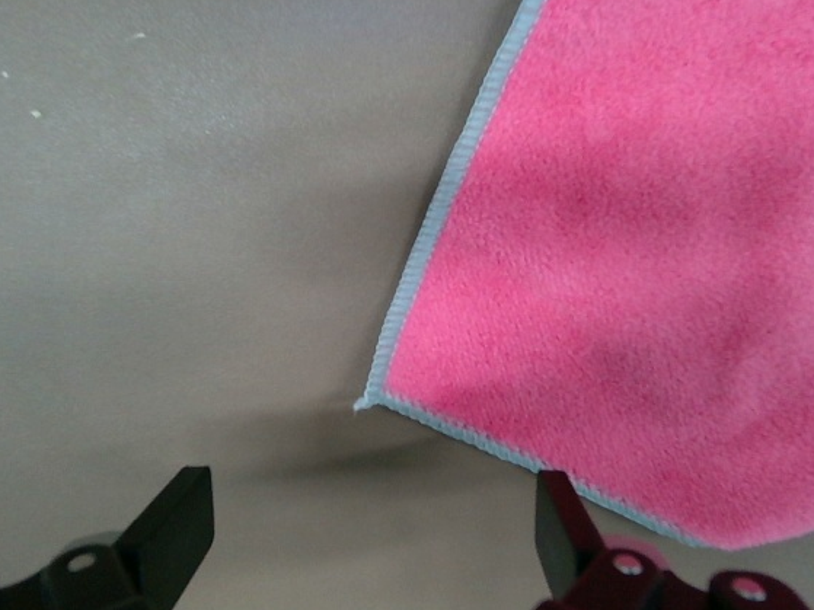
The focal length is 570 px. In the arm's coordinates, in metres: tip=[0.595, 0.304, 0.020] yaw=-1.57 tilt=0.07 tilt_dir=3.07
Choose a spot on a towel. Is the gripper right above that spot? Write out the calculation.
Towel: at (635, 310)
Spot straight below the gripper: (384, 443)
Gap right in the image ≈ 0.079 m
Gap up in the image ≈ 0.045 m
Image right, in the arm's axes = (cos(yaw), sin(yaw)) = (cos(-1.57), sin(-1.57)) = (0.001, -1.000)
Image up, in the arm's axes = (-sin(yaw), cos(yaw)) = (1.000, 0.001)
Move = gap right × image right + gap up × image up = 0.079 × (0.001, -1.000) + 0.045 × (1.000, 0.001) = (0.045, -0.079) m
Goal = tip + move = (0.595, 0.304) + (0.045, -0.079) = (0.640, 0.225) m
Length of the move = √(0.045² + (-0.079)²) = 0.091 m
Lined up (within 0.02 m)? 0.091 ≥ 0.02, so no
